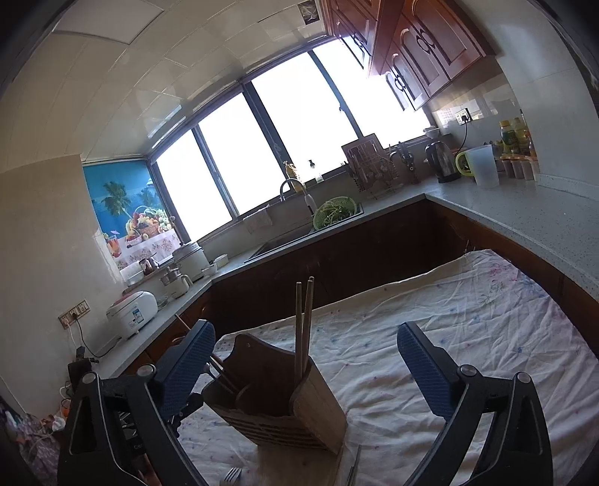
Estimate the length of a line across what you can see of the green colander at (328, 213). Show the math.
Real size ≈ 30.2 cm
Opposite edges: (313, 220), (355, 201)
Apparent size = √((355 - 313)² + (220 - 201)²) = 46 px
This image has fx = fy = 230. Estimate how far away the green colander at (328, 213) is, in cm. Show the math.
Depth = focal length × real size / apparent size = 230 × 30.2 / 46 = 151.0 cm
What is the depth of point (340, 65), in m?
1.433
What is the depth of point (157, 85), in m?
1.050
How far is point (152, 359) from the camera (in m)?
0.863
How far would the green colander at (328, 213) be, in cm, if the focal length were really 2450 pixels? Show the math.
Depth = focal length × real size / apparent size = 2450 × 30.2 / 46 = 1608.5 cm
